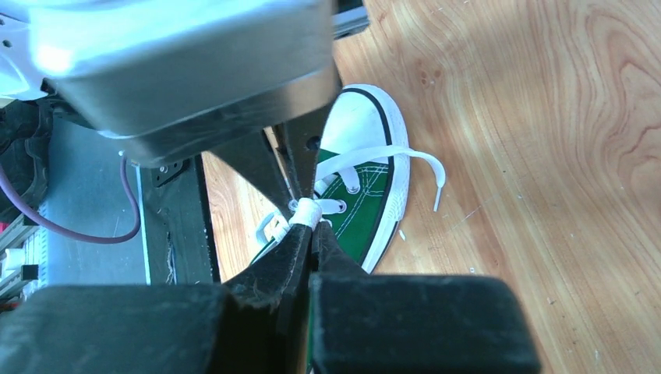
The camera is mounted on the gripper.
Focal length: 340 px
[request] What's the camera depth reading for pixel (383, 83), in centimeters? Answer in JSON.
[reply] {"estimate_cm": 27.9}
[request] What's the camera depth reading for pixel (302, 120), in centimeters? Answer in JSON.
[reply] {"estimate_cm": 12.7}
[request] What's the camera depth reading for pixel (420, 336), in centimeters? Answer in JSON.
[reply] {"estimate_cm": 3.0}
[request] What's the camera depth reading for pixel (492, 142), in centimeters? Answer in JSON.
[reply] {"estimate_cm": 22.7}
[request] What's the camera depth reading for pixel (461, 286), in centimeters? Answer in JSON.
[reply] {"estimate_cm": 3.3}
[request] What's the camera depth reading for pixel (152, 188), in centimeters? Answer in JSON.
[reply] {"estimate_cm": 45.5}
